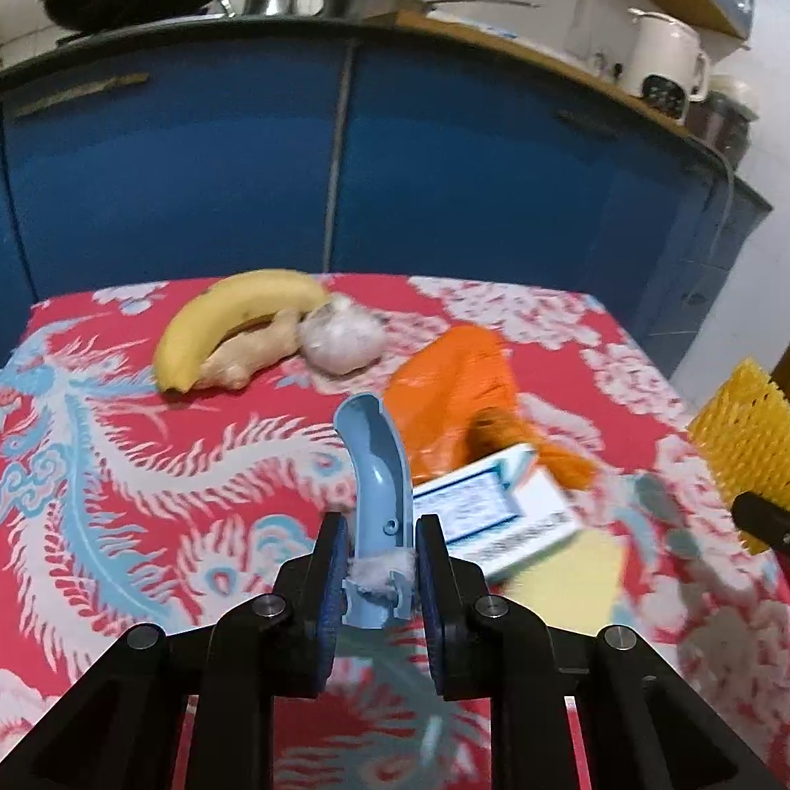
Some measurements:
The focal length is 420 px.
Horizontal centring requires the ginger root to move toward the right.
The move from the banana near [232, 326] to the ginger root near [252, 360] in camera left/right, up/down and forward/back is 22 mm to the right, 26 mm down and 20 mm back.
